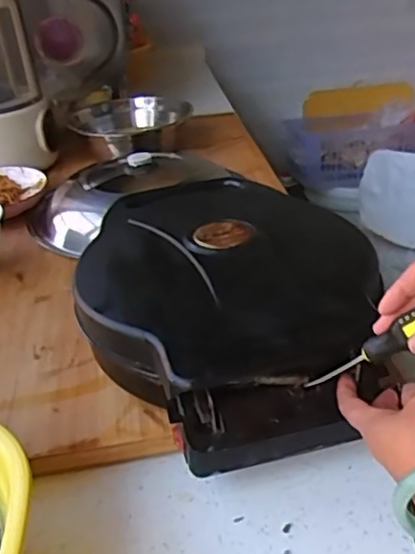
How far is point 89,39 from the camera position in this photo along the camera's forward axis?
136.7 cm

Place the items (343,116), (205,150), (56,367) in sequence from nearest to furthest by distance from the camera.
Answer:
(56,367)
(205,150)
(343,116)

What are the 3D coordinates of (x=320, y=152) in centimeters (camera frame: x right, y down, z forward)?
(39.1, -42.9, 205.0)

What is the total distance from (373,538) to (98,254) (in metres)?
0.369

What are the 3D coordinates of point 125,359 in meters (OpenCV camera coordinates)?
(-0.069, 0.070, 0.511)

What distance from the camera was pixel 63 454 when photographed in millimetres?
529

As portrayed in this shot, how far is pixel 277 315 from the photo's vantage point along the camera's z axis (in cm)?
48.8

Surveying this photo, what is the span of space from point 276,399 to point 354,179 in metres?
1.637

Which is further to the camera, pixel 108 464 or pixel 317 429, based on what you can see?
pixel 108 464

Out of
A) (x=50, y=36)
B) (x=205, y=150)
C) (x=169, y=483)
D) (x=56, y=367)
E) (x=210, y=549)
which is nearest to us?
(x=210, y=549)

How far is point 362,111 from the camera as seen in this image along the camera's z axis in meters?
2.251

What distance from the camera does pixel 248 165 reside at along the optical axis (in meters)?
1.102

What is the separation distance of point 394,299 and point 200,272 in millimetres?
187

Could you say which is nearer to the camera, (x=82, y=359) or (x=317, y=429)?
(x=317, y=429)

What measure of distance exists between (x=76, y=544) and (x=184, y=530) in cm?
8.6

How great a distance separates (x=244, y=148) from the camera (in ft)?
3.895

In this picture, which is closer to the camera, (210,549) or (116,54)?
(210,549)

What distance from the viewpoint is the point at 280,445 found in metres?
0.489

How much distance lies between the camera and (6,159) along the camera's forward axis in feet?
3.652

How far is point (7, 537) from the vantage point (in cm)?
39.2

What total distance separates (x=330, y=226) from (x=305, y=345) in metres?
0.200

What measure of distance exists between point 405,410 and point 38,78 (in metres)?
1.056

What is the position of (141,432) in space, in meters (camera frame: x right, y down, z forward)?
(-0.058, 0.139, 0.537)
